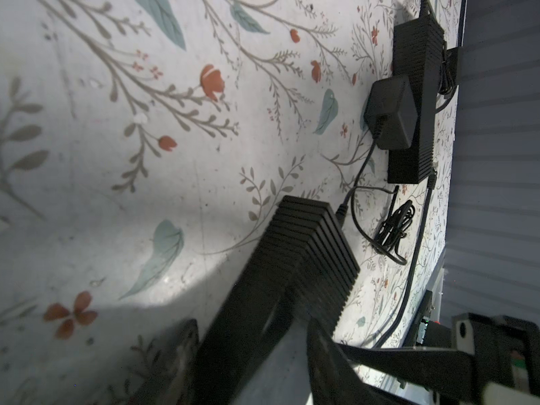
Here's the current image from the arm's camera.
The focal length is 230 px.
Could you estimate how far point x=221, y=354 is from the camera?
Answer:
91 millimeters
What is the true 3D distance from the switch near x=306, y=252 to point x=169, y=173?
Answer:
66 millimeters
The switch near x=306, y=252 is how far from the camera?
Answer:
105 millimeters
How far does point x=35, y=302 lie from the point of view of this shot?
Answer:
56 millimeters
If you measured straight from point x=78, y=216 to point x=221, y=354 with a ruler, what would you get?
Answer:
71 millimeters
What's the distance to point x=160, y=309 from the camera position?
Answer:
83 millimeters
